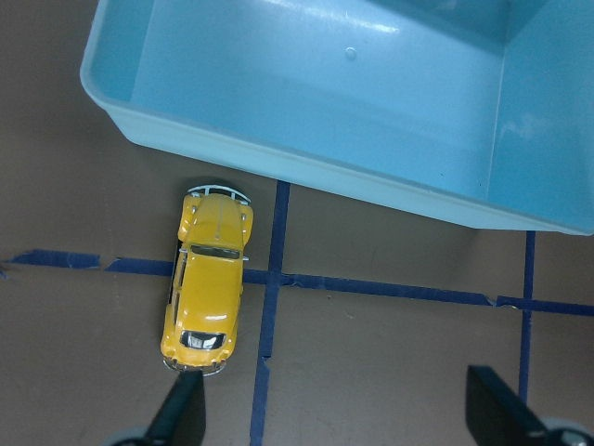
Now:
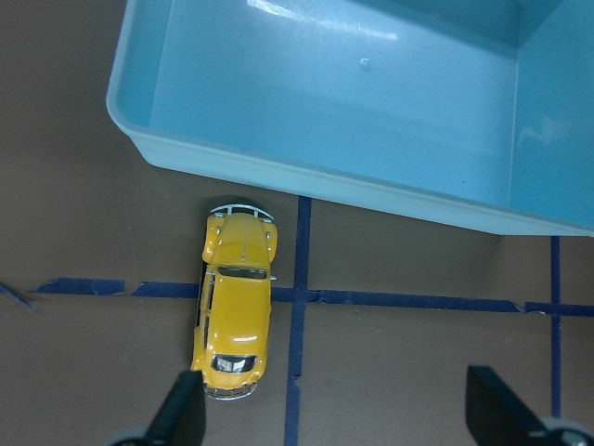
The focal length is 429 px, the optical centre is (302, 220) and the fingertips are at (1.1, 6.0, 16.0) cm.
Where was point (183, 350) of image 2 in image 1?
[155, 327]
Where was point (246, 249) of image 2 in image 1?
[220, 229]
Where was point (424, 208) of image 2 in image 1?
[402, 198]
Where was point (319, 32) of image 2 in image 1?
[306, 19]
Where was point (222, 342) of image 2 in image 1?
[191, 319]
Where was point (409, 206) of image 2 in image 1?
[388, 196]
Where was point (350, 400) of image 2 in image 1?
[319, 383]
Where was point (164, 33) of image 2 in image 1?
[150, 12]
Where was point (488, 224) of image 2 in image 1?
[465, 217]
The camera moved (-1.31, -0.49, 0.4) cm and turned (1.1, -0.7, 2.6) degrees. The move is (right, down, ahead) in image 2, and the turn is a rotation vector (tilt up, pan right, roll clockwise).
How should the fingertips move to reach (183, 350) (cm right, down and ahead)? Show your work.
Same point in image 1: (155, 327)
Lens distortion: small
Without the rotation = (155, 327) rotated by (-1.1, 0.7, -2.6) degrees = (165, 342)
Shift in x = 165 - 183 = -18 px
Pixels from centre = 165 - 302 = -137 px
Depth = (focal length * move right - pixels from centre * move ahead) / shift = (429 * (-1.31) - (-137) * 0.4) / (-18) = (-561.99 - (-54.8)) / (-18) = -507.19 / (-18) = 28.2 cm
Right of the camera = (x - centre x) * depth / focal length = (183 - 302) * 28.2 / 429 = -7.8 cm
Down from the camera = (y - centre y) * depth / focal length = (350 - 220) * 28.2 / 429 = 8.5 cm
Offset = (right, down, depth) - fingertips = (-7.8, 8.5, 28.2) - (1.1, 6.0, 16.0) = (-8.9, 2.5, 12.2) cm
Between the fingers? no
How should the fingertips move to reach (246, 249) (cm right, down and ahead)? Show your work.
Same point in image 1: (220, 229)
Lens distortion: small
Without the rotation = (220, 229) rotated by (-1.1, 0.7, -2.6) degrees = (226, 241)
Shift in x = 226 - 246 = -20 px
Pixels from centre = 226 - 302 = -76 px
Depth = (focal length * move right - pixels from centre * move ahead) / shift = (429 * (-1.31) - (-76) * 0.4) / (-20) = (-561.99 - (-30.4)) / (-20) = -531.59 / (-20) = 26.6 cm
Right of the camera = (x - centre x) * depth / focal length = (246 - 302) * 26.6 / 429 = -3.5 cm
Down from the camera = (y - centre y) * depth / focal length = (249 - 220) * 26.6 / 429 = 1.8 cm
Offset = (right, down, depth) - fingertips = (-3.5, 1.8, 26.6) - (1.1, 6.0, 16.0) = (-4.6, -4.2, 10.6) cm
Between the fingers? no
